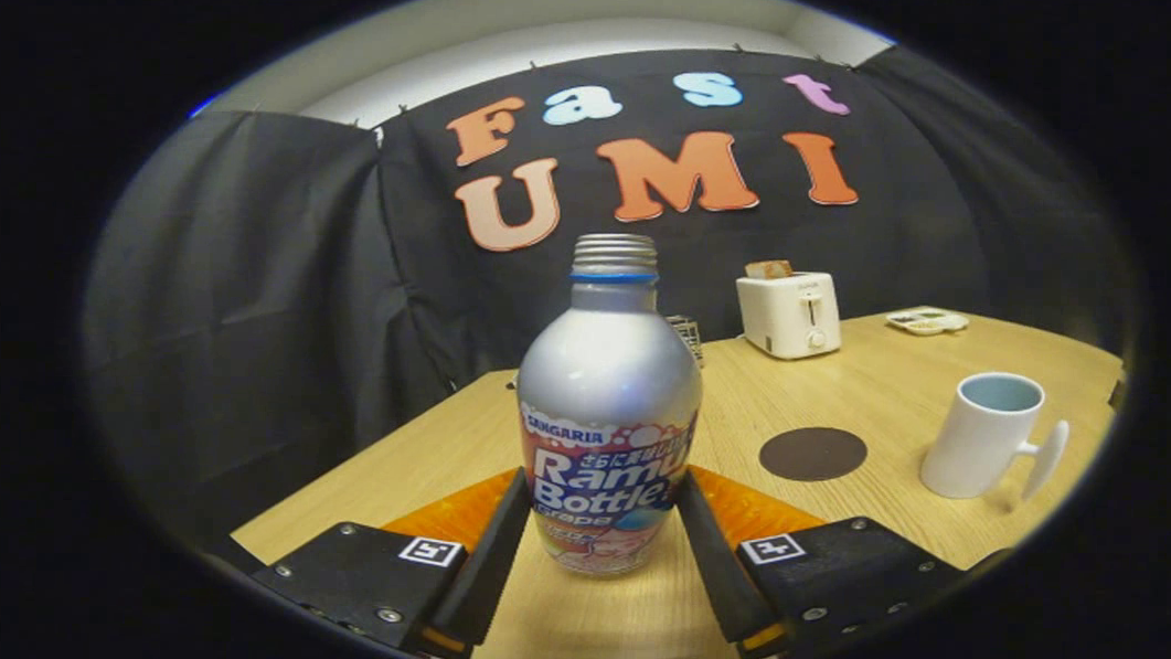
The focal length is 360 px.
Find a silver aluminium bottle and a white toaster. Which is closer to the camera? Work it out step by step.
Silver aluminium bottle: pixel (608, 397), depth ≈ 10.0 cm
White toaster: pixel (789, 315), depth ≈ 53.3 cm
Comparison: 10.0 < 53.3
Answer: silver aluminium bottle
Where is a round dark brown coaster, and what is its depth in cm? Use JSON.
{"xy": [812, 453], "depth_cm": 27.7}
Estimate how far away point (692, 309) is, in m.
0.955
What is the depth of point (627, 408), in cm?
10.0
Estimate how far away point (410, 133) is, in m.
0.968
